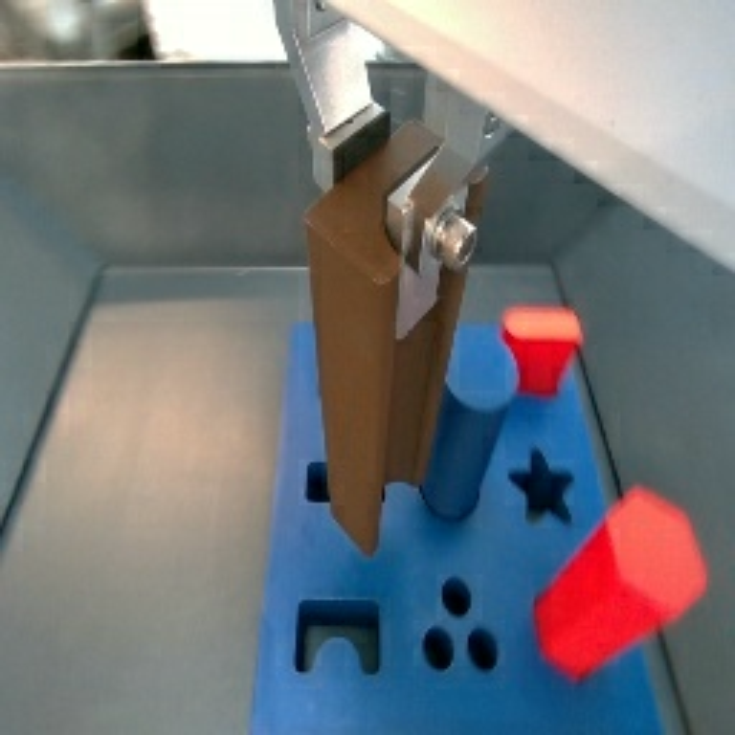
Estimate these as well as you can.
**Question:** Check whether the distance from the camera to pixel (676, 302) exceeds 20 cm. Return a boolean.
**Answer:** True

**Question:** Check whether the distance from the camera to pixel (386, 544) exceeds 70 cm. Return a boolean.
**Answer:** False

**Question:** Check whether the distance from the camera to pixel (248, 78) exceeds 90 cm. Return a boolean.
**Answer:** False

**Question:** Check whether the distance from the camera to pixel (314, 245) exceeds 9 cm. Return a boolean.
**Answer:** True

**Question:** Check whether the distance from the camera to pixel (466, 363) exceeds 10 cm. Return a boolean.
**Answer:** True

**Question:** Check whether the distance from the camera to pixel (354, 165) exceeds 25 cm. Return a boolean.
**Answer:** False

